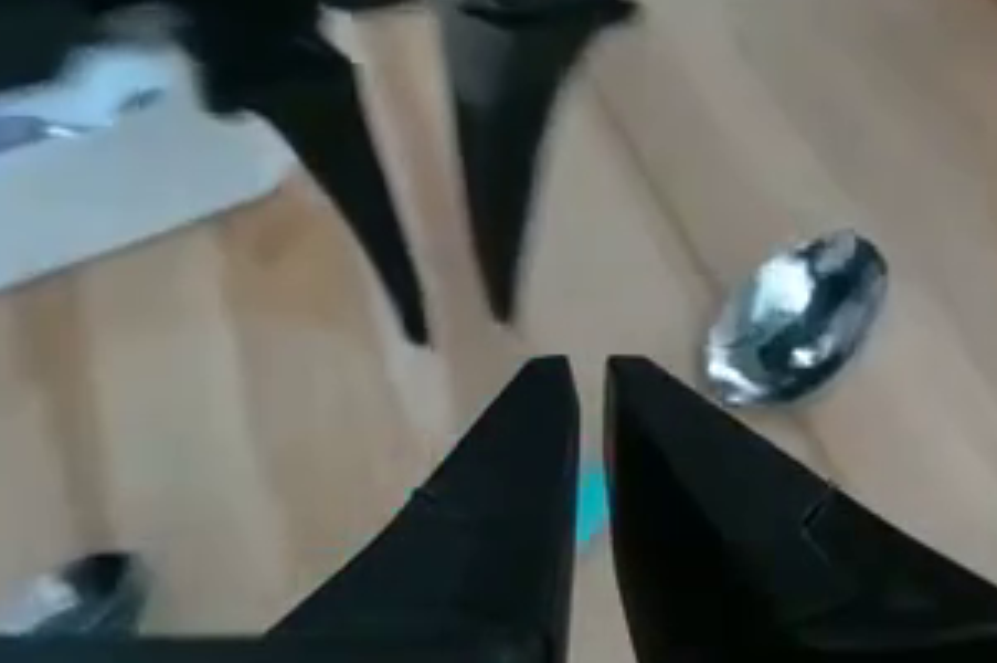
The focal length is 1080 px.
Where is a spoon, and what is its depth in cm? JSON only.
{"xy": [799, 313], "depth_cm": 29.8}
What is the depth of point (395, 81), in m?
0.392
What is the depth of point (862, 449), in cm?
28.5
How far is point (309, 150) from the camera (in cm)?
20.7
